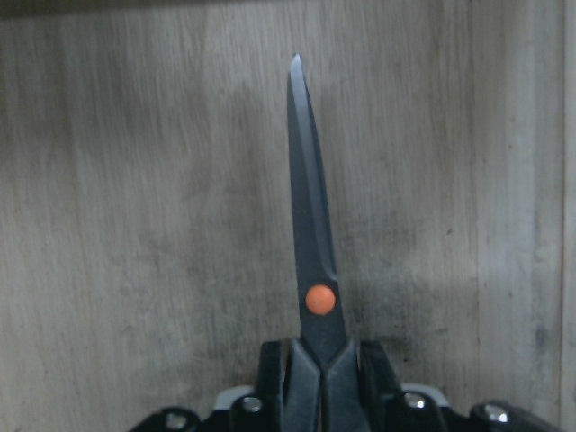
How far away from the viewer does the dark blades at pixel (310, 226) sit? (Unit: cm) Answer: That's 13.7 cm.
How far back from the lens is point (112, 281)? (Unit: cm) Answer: Roughly 16.4 cm.
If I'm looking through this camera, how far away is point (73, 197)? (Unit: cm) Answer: I'd estimate 15.9 cm.
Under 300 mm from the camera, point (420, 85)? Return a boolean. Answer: true
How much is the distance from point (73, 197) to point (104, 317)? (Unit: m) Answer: About 0.049 m apart.
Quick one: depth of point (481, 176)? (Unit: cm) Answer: About 16.1 cm from the camera.
